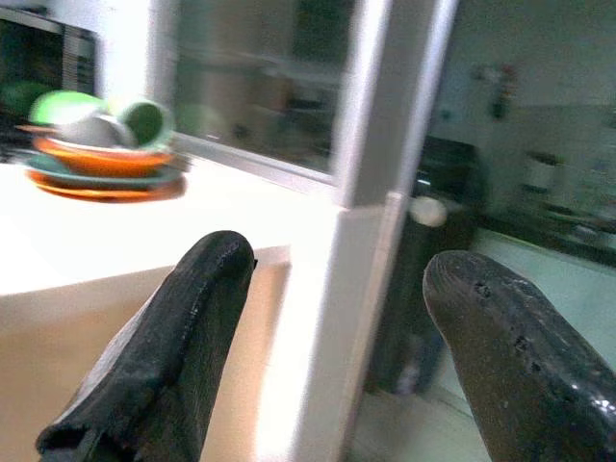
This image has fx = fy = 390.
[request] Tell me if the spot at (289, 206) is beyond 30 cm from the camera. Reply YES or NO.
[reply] YES.
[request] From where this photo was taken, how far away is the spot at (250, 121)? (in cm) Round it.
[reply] ~82 cm.
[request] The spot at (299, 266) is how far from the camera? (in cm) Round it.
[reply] ~55 cm.
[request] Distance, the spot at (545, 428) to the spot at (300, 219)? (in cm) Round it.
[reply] ~50 cm.
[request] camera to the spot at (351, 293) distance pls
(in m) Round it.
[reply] ~0.59 m.
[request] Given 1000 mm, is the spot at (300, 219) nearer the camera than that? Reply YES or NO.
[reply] YES.
